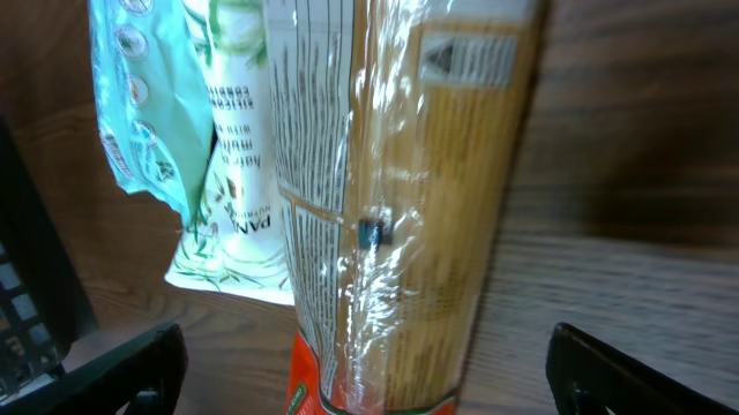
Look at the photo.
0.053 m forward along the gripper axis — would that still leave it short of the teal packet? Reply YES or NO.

YES

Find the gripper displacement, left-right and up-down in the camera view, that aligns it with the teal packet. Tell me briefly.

Correction is 0.088 m to the left and 0.046 m up.

